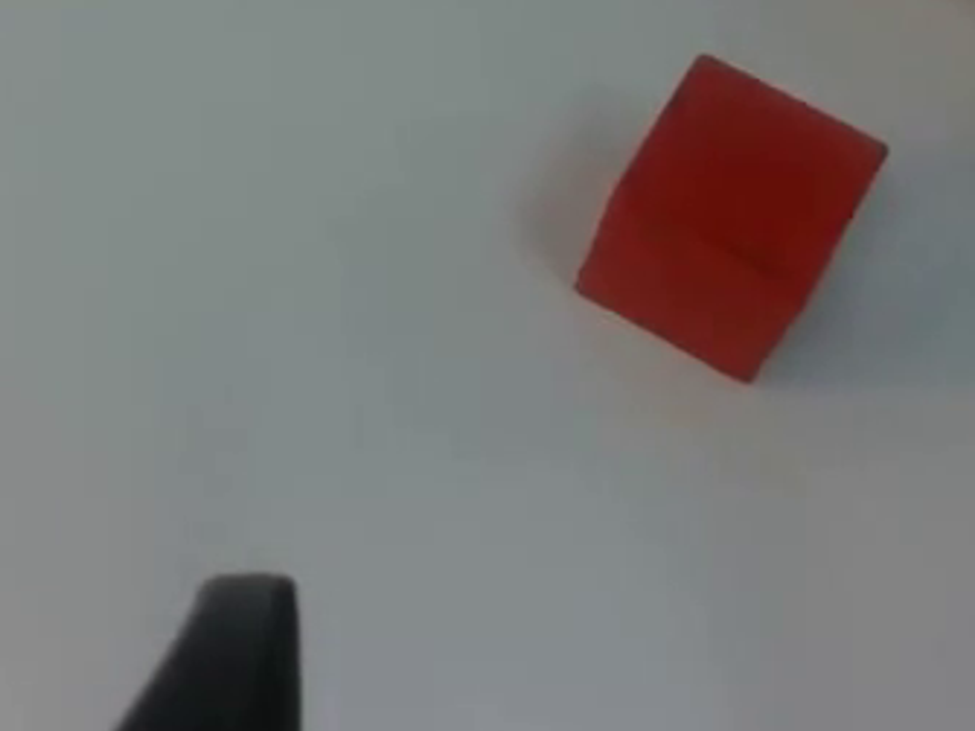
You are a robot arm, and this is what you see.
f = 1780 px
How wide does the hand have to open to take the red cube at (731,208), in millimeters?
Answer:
48 mm
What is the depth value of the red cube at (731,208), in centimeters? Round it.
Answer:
40 cm
